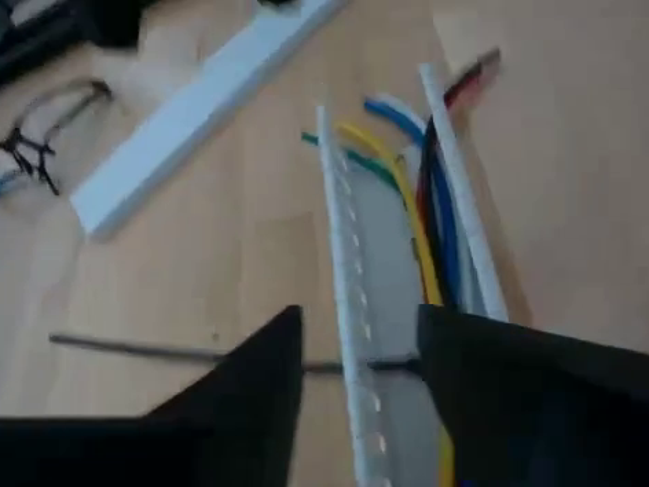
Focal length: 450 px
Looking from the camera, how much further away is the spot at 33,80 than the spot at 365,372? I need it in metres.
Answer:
0.283
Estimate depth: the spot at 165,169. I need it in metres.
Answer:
0.298
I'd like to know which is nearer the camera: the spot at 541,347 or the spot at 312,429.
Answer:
spot at 541,347
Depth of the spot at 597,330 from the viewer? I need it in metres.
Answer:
0.155
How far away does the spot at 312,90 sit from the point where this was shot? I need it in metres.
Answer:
0.277
